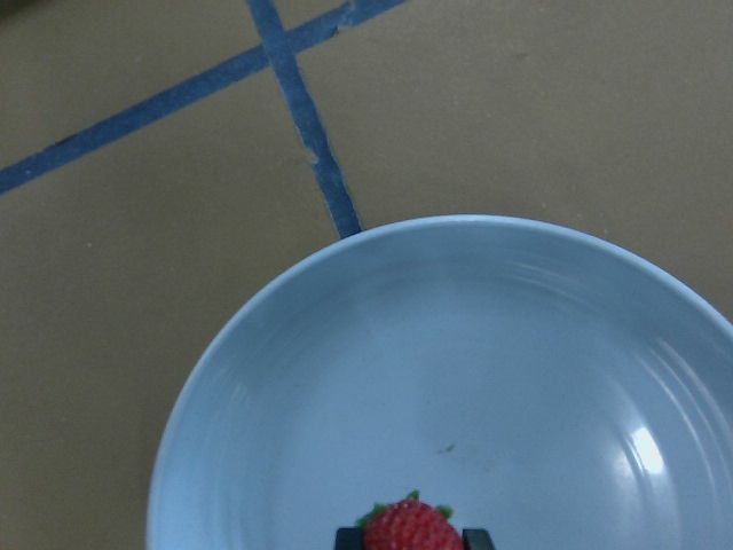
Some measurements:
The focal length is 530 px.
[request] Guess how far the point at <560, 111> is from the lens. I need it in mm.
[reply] 182 mm.
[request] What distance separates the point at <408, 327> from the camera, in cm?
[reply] 18.1 cm.
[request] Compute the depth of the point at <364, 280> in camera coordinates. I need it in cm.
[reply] 17.4 cm.
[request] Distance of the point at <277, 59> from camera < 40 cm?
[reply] Yes.
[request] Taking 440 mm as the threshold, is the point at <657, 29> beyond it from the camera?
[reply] No.
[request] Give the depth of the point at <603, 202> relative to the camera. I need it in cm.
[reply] 17.8 cm.
